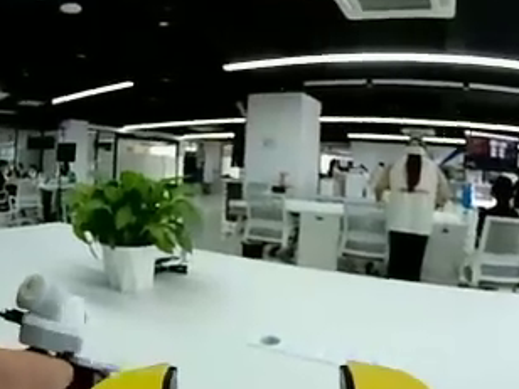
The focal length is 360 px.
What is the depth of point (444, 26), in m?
2.790
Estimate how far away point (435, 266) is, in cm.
283.0
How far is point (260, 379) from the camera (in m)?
0.525
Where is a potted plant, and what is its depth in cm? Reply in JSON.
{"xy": [137, 216], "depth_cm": 84.7}
